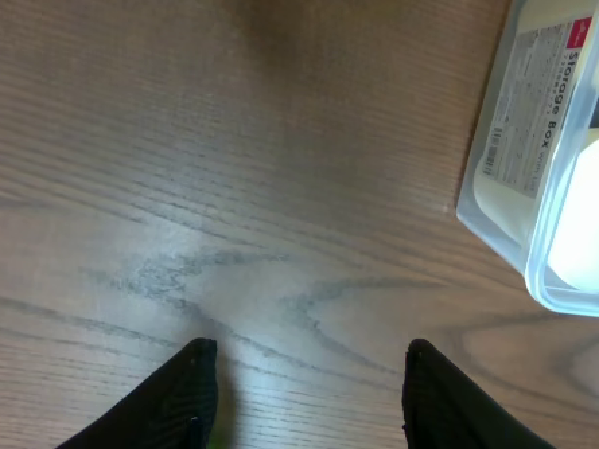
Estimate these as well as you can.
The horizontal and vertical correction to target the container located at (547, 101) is four inches to the right and one inch up.
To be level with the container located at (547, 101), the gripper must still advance five inches.
